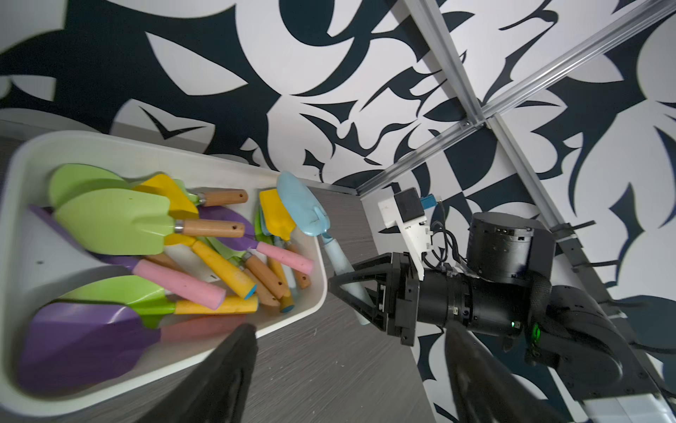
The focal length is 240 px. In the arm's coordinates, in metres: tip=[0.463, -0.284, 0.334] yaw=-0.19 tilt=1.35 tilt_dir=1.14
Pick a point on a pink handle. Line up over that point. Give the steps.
Pink handle: at (198, 291)
Where the gripper would land: (122, 407)
Offset right in the picture: about 0.007 m
Offset up in the picture: about 0.098 m
Picture right, in the arm's axes = (cos(yaw), sin(yaw)) = (cos(-0.19), sin(-0.19)) = (0.982, -0.189)
Picture up, in the arm's axes = (-sin(yaw), cos(yaw)) = (0.189, 0.982)
Move = offset right * picture right + offset up * picture up = 0.007 * (0.982, -0.189) + 0.098 * (0.189, 0.982) = (0.025, 0.095) m
Target = tip + move = (0.463, -0.284) + (0.025, 0.095) = (0.488, -0.189) m
Length of the move = sqrt(0.025^2 + 0.095^2) = 0.098 m
Lined up before the move (within 0.02 m)? 0.098 >= 0.02, so no
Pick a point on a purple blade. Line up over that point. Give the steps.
Purple blade: at (88, 342)
Where the gripper would land: (122, 407)
Offset right in the picture: about -0.058 m
Offset up in the picture: about 0.041 m
Picture right, in the arm's axes = (cos(yaw), sin(yaw)) = (cos(-0.19), sin(-0.19)) = (0.982, -0.189)
Picture up, in the arm's axes = (-sin(yaw), cos(yaw)) = (0.189, 0.982)
Move = offset right * picture right + offset up * picture up = -0.058 * (0.982, -0.189) + 0.041 * (0.189, 0.982) = (-0.049, 0.051) m
Target = tip + move = (0.463, -0.284) + (-0.049, 0.051) = (0.414, -0.233) m
Length of the move = sqrt((-0.049)^2 + 0.051^2) = 0.071 m
Lined up before the move (within 0.02 m)? 0.071 >= 0.02, so no
